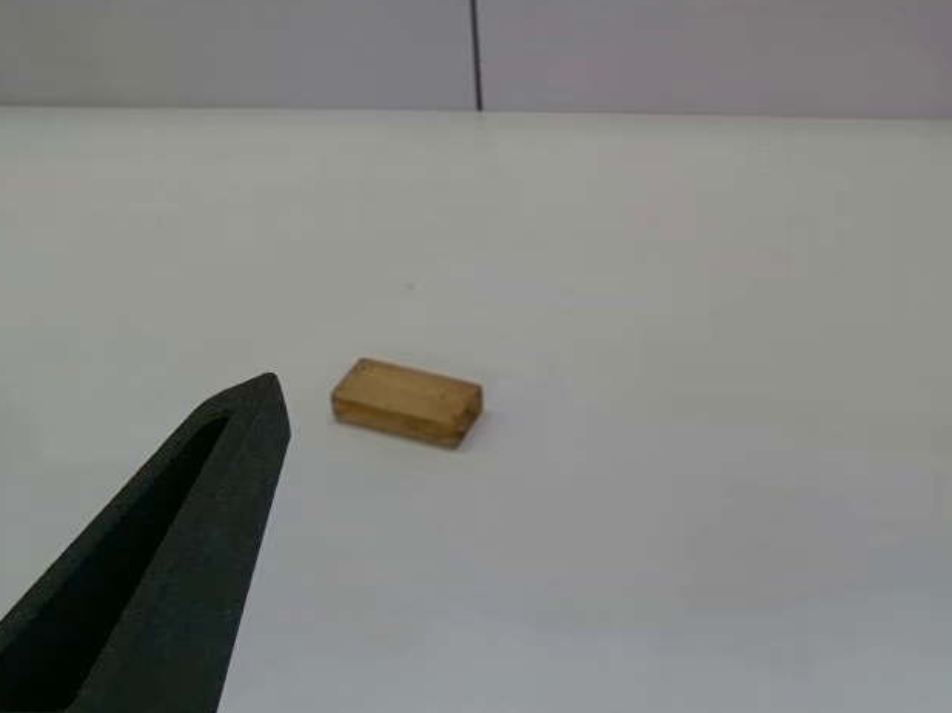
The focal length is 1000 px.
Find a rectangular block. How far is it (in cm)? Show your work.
Location: (405, 399)
Endpoints: (336, 386), (477, 420)
Size in pixels = √((477 − 336)² + (420 − 386)²) = 145 px
Physical size ≈ 6.0 cm
Distance = focal length × physical size ÷ size in pixels = 1000 × 6.0 ÷ 145 = 41.4 cm
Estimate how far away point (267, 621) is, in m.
0.33
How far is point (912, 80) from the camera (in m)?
0.63
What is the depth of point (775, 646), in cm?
32.5
